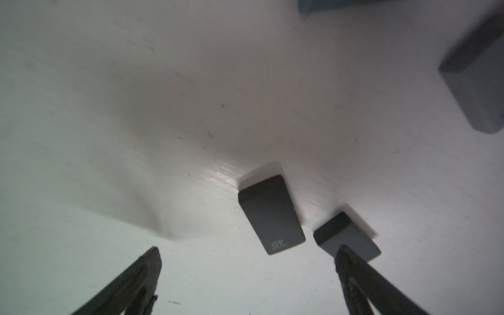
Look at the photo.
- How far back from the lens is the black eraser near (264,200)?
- Depth: 90 mm.
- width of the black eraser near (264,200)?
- Close to 25 mm.
